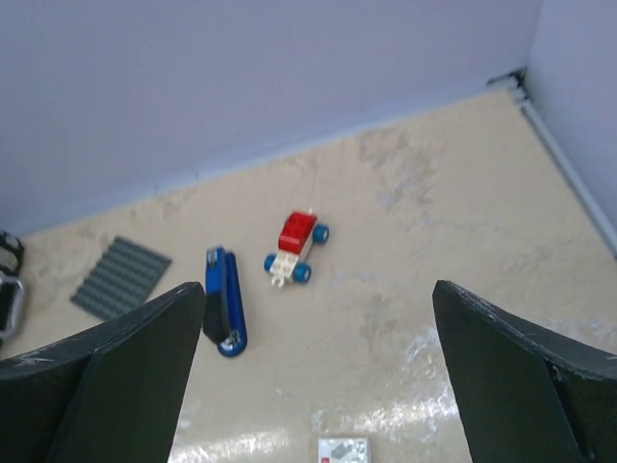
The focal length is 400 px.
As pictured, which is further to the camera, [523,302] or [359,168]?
[359,168]

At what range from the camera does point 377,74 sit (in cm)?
60.5

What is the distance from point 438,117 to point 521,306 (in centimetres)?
32.4

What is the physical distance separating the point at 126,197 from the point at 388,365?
54.7cm

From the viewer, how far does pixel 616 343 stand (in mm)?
406

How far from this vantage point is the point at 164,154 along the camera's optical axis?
0.68m

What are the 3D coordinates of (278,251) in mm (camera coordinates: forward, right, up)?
(550, -41, -28)

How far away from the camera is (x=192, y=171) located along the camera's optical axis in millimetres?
713

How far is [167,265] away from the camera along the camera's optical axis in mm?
623

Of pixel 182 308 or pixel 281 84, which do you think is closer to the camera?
pixel 182 308

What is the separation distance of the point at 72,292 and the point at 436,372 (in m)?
0.57

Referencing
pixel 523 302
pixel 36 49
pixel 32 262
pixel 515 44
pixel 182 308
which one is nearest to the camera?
pixel 182 308

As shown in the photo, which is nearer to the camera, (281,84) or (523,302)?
(523,302)

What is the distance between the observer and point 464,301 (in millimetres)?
118

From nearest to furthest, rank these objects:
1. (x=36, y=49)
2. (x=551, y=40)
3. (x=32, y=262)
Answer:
(x=36, y=49) < (x=551, y=40) < (x=32, y=262)

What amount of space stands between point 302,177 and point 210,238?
174 mm

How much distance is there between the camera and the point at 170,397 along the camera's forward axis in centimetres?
11.7

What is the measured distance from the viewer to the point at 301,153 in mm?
672

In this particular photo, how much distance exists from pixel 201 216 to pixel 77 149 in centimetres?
22.2

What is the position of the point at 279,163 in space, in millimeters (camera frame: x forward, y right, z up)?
(676, -48, 114)

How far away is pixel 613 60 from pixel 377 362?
16.89 inches

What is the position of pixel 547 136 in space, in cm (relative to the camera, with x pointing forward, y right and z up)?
(56.5, 34.2, 13.6)

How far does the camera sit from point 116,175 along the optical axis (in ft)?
2.32
